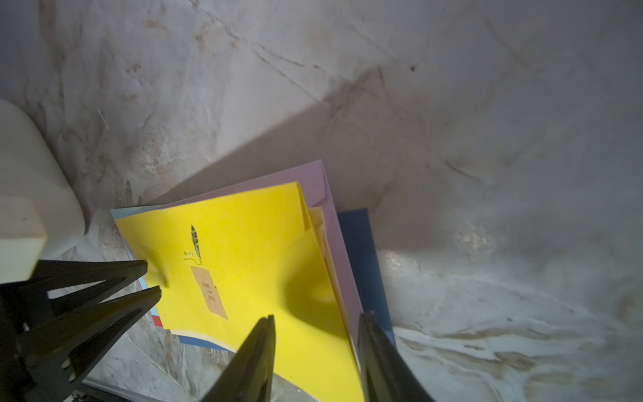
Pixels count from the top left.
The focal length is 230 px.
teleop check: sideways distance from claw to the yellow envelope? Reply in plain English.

Laterally, the yellow envelope lies away from the gripper tips by 2 inches to the left.

